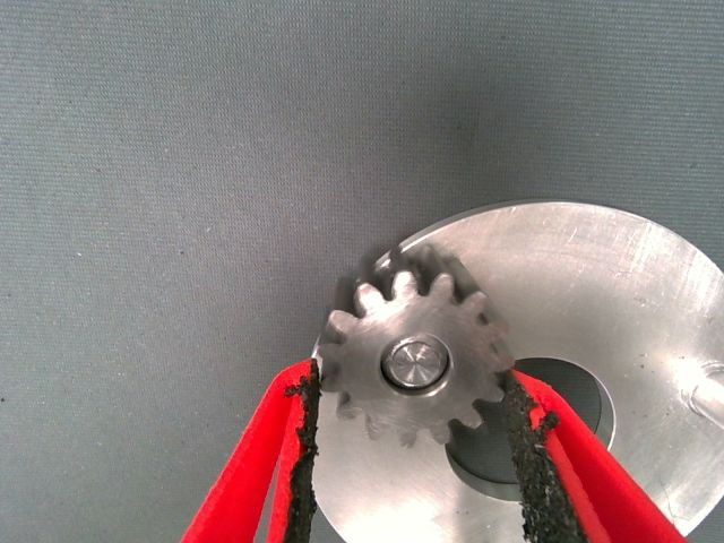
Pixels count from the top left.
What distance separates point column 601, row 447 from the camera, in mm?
~70 mm
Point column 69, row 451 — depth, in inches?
~5.4 in
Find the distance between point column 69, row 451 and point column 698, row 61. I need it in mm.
~208 mm
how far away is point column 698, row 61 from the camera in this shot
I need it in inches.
~4.2 in
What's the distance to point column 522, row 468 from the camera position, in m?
~0.082 m
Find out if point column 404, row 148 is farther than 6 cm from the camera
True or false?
true
